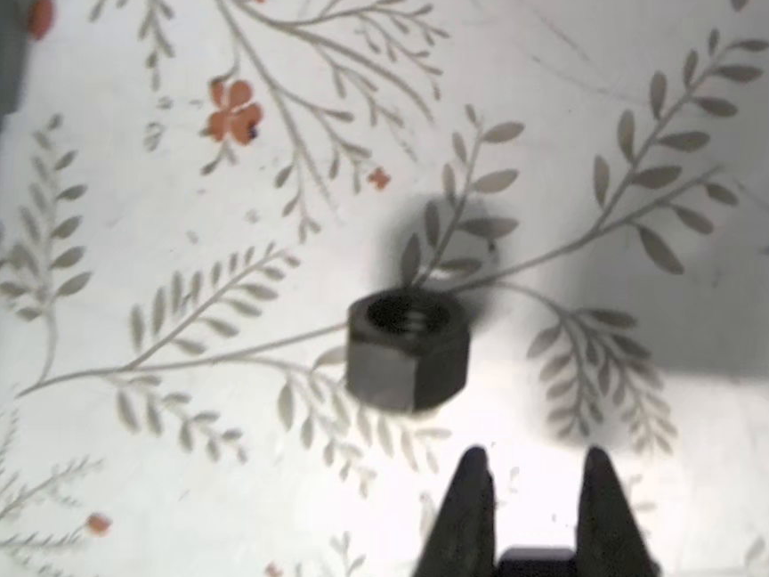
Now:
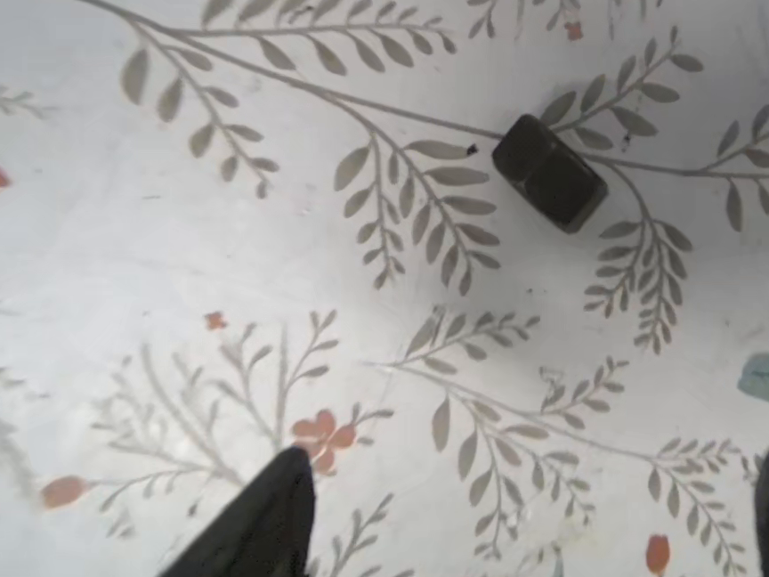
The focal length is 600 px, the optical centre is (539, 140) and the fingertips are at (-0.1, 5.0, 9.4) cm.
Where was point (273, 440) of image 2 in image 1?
out of view
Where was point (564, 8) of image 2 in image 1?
[358, 164]
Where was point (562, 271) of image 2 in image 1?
[511, 410]
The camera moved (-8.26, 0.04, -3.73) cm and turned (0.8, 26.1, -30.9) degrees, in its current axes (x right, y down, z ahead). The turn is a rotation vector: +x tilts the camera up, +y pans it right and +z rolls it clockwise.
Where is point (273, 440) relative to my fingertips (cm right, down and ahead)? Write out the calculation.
In image 1: out of view, so can't triangulate
Estimated depth ≈ 12.8 cm
Right of the camera ≈ -5.7 cm
Down from the camera ≈ 6.0 cm
Offset = (right, down, depth) − fingertips = (-5.7, 6.0, 12.8) − (-0.1, 5.0, 9.4) = (-5.6, 1.0, 3.4) cm
Is that point where the fingertips would close? no
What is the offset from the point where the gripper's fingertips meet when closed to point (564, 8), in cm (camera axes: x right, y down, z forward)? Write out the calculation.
In image 1: (358, 164)
Lens distortion: small
With the camera's turn undone = (358, 164) rotated by (-0.8, -26.1, 30.9) degrees = (16, -32)
Parallax in x = 16 − 564 = -548 px
Pixels from centre = 16 − 539 = -523 px
Depth = (focal length × move right − pixels from centre × move ahead) ÷ parallax = (600 × (-8.26) − (-523) × (-3.73)) ÷ (-548) = (-4956 − 1950.79) ÷ (-548) = -6906.79 ÷ (-548) = 12.6 cm
Right of the camera ≈ 0.5 cm
Down from the camera ≈ -2.6 cm
Offset = (right, down, depth) − fingertips = (0.5, -2.6, 12.6) − (-0.1, 5.0, 9.4) = (0.6, -7.6, 3.2) cm
Is that point where the fingertips would close? no
